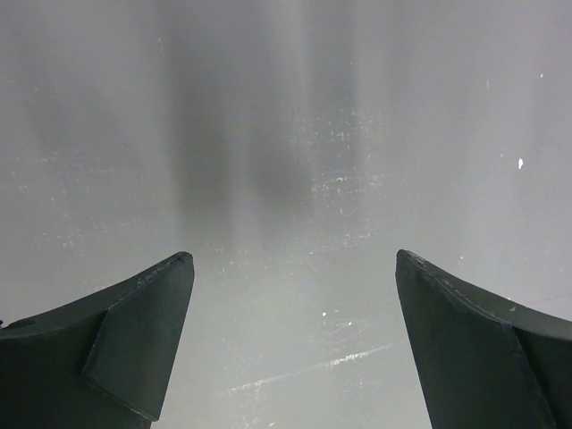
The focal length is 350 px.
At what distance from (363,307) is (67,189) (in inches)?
7.04

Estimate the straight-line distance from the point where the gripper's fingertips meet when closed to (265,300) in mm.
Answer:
65

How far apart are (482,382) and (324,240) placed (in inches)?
4.96

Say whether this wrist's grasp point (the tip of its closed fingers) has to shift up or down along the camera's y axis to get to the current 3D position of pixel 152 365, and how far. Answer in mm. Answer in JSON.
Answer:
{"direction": "down", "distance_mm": 27}

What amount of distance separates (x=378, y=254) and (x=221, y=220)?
0.10 m

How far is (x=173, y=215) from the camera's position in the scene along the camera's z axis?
0.567ft

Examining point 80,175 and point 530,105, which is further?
point 530,105

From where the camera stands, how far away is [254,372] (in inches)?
8.73

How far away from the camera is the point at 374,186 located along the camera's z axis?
0.20 metres

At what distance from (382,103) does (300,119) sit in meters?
0.04

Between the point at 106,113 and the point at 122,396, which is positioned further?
the point at 106,113

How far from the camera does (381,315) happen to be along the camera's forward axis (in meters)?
0.23

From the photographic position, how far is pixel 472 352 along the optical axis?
8.4cm

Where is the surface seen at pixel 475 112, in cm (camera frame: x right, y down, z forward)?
(10.5, -5.8, 19.7)

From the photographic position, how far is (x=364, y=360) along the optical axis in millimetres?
244

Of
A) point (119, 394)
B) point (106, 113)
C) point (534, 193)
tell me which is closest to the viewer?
point (119, 394)

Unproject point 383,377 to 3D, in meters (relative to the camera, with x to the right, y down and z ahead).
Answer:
(0.069, 0.120, 0.256)

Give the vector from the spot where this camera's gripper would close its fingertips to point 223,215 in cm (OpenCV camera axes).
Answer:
(-3.5, -1.9, 3.0)

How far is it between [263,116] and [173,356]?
4.36 inches

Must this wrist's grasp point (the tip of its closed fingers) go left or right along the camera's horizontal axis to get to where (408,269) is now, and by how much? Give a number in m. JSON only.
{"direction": "right", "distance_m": 0.043}

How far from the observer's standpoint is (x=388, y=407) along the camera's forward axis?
27.0 centimetres

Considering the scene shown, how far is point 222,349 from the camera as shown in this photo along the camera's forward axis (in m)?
0.21

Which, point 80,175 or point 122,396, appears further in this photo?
point 80,175

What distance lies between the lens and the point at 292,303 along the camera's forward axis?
8.28 inches

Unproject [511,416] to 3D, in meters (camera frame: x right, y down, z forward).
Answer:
(0.046, 0.042, 0.072)

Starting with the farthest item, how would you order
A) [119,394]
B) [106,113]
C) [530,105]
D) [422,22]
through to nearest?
[530,105] > [422,22] > [106,113] > [119,394]

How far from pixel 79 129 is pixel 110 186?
2.7 cm
